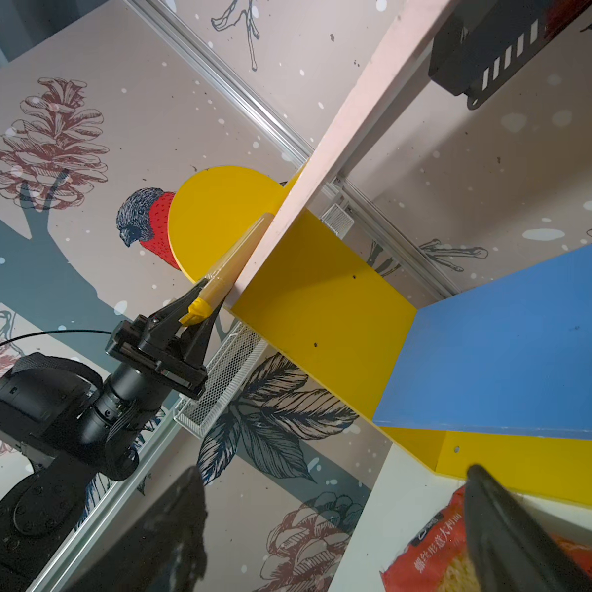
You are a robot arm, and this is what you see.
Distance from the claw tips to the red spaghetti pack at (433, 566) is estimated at 36.7 centimeters.
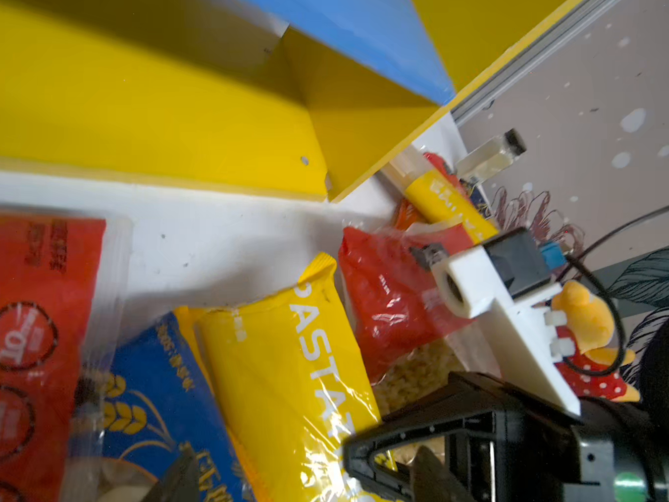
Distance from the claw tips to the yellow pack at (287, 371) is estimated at 8.1 centimeters.
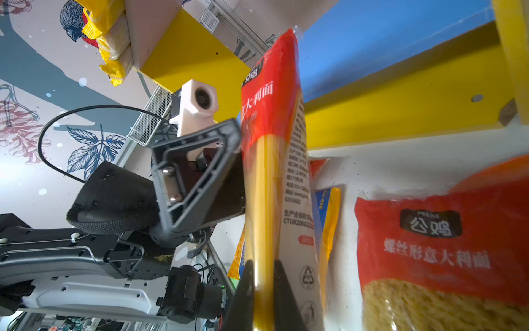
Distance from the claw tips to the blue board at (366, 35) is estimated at 26.9 centimeters.
